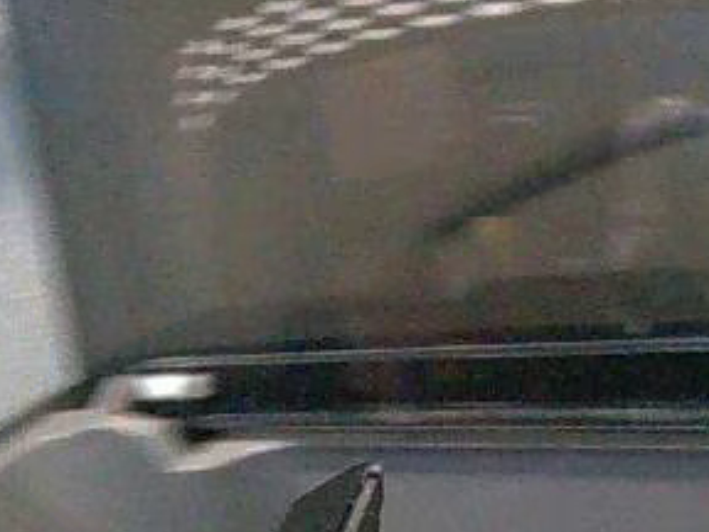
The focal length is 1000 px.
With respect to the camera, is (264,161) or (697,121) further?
(264,161)

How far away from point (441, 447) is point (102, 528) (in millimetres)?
147

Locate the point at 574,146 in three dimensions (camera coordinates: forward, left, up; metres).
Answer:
(0.356, -0.079, 0.043)

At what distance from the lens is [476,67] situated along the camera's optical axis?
1.198 ft

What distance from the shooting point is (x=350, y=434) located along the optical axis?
394 mm

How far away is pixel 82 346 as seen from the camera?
1.497 feet

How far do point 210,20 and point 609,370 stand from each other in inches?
8.04

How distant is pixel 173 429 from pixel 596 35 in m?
0.229

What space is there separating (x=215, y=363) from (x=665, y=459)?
191 millimetres

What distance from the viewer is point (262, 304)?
0.431 meters

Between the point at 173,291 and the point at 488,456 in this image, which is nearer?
the point at 488,456

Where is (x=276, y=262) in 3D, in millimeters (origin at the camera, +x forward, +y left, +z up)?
(425, 32, 1)

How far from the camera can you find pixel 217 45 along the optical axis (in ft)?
1.337

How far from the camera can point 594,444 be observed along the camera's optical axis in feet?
1.128

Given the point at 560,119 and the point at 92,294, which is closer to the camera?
the point at 560,119

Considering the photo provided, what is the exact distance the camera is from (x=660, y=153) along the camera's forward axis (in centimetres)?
34.1

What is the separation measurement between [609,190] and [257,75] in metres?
0.147

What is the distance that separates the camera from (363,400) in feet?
1.302

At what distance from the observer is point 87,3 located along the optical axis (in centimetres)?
42.1

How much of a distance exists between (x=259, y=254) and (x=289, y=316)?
0.094 ft

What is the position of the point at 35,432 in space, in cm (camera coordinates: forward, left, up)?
(41.0, 12.8, -6.7)
